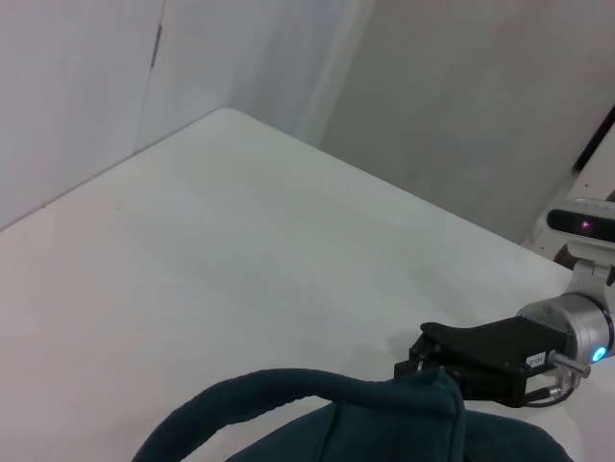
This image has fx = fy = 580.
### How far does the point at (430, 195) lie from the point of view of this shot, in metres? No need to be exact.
That's 1.9 m.

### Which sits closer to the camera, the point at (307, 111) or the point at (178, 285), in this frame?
Should be the point at (178, 285).

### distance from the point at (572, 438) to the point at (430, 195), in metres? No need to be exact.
I get 1.4 m.

